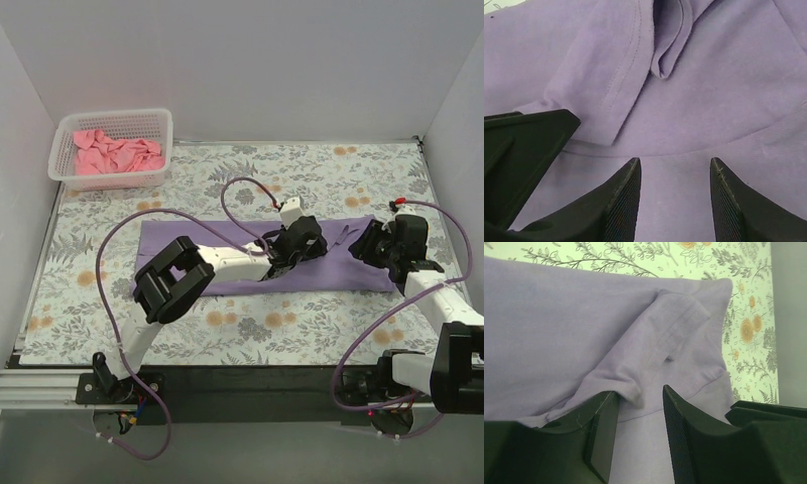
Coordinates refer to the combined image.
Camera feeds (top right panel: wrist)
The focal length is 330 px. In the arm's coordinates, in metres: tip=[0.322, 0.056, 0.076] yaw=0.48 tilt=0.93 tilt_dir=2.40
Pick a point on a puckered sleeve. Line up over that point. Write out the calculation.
Puckered sleeve: pixel (598, 69)
Going straight down, the gripper lands at: (712, 153)
Gap right in the image ≈ -0.070 m
Gap up in the image ≈ 0.051 m
Image right, in the arm's axes = (cos(yaw), sin(yaw)) = (cos(0.48), sin(0.48)) = (0.887, 0.462)
Image up, in the arm's axes = (-sin(yaw), cos(yaw)) = (-0.462, 0.887)
Move = gap right · image right + gap up · image up = -0.070 · (0.887, 0.462) + 0.051 · (-0.462, 0.887) = (-0.086, 0.013) m
New position = tip + move = (0.322, 0.056) + (-0.086, 0.013) = (0.236, 0.069) m
Length of the move = √((-0.086)² + 0.013²) = 0.087 m
Lined up to begin with (within 0.02 m)? 0.087 ≥ 0.02, so no
